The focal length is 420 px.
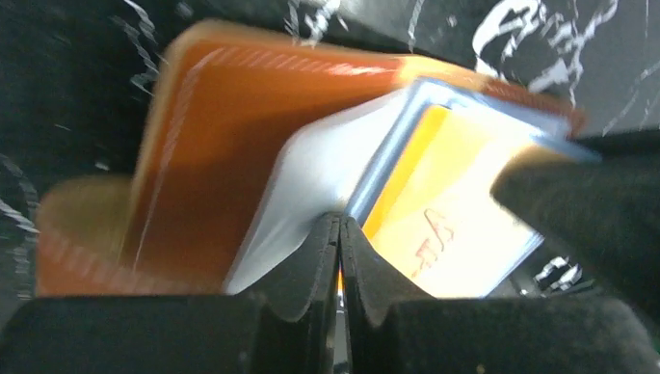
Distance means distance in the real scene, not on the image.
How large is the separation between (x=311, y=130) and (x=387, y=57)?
29mm

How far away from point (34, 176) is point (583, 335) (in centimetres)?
11.2

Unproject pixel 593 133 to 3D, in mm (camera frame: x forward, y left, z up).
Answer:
(180, -118, 24)

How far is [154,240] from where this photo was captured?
0.11m

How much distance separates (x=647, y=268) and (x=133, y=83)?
0.14 m

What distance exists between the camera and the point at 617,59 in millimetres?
151

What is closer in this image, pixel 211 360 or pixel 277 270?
pixel 211 360

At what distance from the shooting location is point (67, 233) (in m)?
0.10

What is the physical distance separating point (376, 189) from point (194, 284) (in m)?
0.06

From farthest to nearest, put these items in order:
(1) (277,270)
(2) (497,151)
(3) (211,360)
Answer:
(2) (497,151), (1) (277,270), (3) (211,360)

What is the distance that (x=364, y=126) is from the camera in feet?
0.39

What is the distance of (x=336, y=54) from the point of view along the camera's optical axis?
10.3cm

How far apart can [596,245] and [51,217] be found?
14.4cm

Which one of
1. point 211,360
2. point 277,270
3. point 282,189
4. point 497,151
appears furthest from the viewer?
point 497,151

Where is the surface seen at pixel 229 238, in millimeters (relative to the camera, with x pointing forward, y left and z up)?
(120, 28, -15)

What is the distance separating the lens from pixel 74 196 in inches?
4.12

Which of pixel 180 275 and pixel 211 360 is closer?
pixel 211 360

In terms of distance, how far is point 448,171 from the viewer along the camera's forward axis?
0.459ft

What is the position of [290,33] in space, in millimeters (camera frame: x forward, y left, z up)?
(98, 9, 36)

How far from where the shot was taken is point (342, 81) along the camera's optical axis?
0.10 metres

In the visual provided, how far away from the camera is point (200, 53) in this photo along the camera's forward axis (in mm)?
88

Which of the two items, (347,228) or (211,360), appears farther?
(347,228)

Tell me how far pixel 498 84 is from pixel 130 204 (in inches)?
4.54
